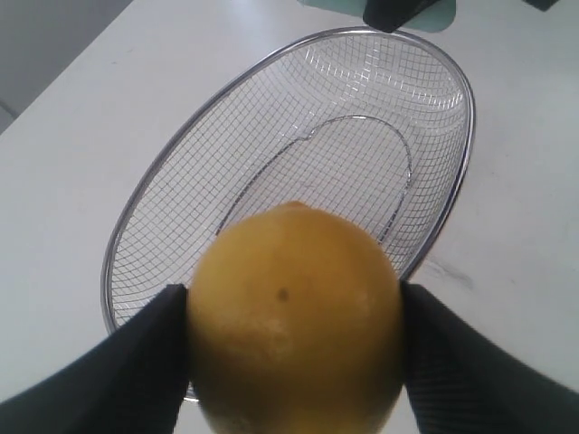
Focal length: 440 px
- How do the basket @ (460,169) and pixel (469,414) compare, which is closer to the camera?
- Pixel (469,414), by the look of it.
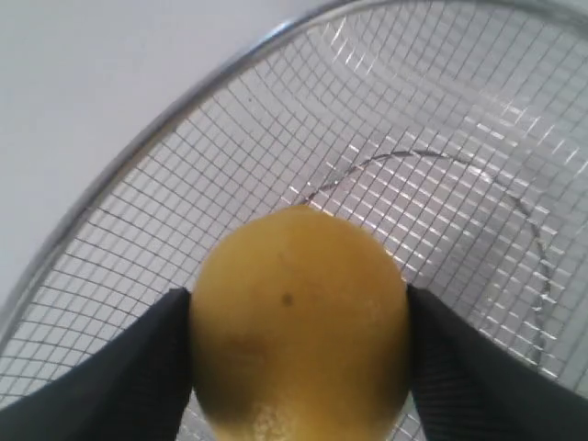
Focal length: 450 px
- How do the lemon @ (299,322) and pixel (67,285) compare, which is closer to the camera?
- The lemon @ (299,322), by the look of it.
